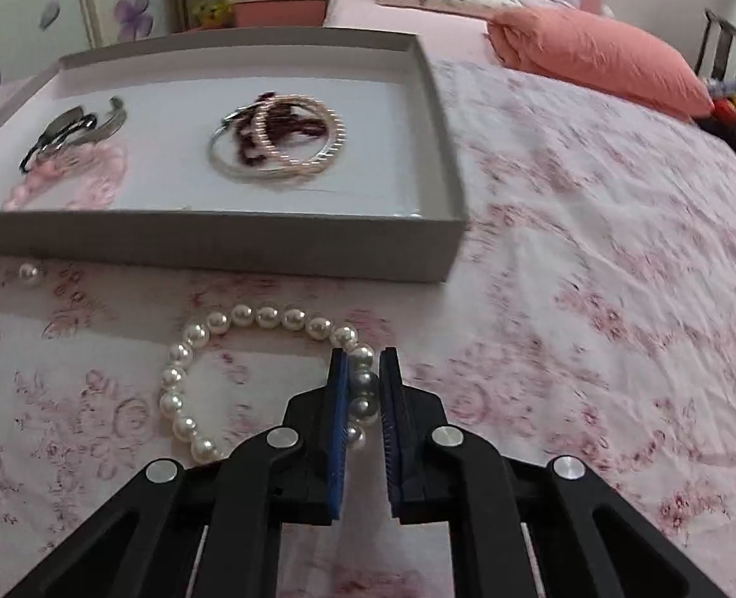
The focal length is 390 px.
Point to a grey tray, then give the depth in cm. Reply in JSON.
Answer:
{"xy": [200, 241], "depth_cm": 13.2}

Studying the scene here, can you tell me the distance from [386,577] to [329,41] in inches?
12.35

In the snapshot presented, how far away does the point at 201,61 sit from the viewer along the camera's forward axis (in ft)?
0.815

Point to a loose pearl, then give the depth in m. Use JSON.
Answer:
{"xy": [29, 271], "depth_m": 0.132}

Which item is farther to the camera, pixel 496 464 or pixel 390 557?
pixel 390 557

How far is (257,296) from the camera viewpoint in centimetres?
14.6

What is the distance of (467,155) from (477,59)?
110.3 cm

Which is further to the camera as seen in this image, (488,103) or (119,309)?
(488,103)

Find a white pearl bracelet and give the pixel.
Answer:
(238, 353)

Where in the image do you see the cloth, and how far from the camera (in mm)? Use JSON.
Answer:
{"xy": [621, 295], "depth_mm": 159}

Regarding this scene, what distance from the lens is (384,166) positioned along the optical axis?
195 millimetres

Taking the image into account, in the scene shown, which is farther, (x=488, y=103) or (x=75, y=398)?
(x=488, y=103)

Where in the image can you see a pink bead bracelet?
(72,177)

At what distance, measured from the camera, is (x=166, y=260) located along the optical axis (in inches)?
5.58

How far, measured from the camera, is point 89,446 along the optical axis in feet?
0.343

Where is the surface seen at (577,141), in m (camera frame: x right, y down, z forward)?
(0.151, -0.109, 0.237)

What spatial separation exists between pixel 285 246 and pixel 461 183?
68 millimetres

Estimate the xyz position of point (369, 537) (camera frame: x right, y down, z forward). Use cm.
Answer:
(0.1, 7.1, 10.2)

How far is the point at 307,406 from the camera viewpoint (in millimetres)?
93

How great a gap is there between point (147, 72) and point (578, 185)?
334 millimetres

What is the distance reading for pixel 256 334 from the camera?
0.137m

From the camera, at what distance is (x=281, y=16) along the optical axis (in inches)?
57.52
